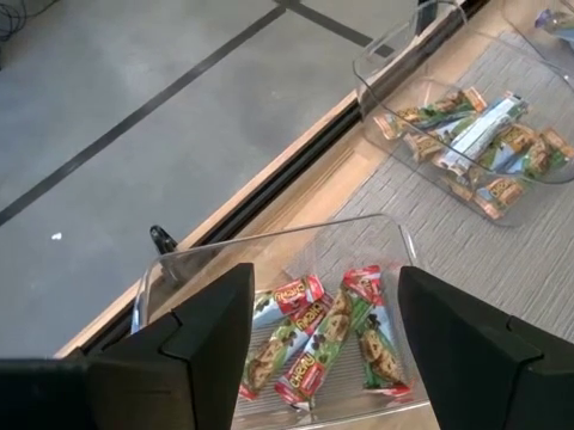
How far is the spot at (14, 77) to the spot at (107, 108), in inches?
Looks like 28.0 in.
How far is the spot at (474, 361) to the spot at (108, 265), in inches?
Looks like 62.9 in.
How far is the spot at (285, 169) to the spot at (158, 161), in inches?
Looks like 54.1 in.
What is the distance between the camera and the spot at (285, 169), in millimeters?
Roughly 493 mm.
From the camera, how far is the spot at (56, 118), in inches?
Maybe 77.8 in.
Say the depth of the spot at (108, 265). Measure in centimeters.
The depth is 148.8 cm.
